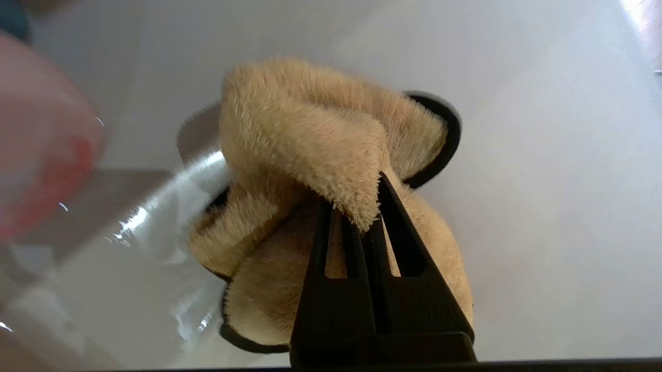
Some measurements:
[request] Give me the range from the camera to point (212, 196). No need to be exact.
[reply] approx. 16 centimetres
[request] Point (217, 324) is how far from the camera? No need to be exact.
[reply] approx. 17 centimetres
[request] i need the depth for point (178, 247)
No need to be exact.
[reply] approx. 16 centimetres
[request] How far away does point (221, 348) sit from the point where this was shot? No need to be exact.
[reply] approx. 17 centimetres
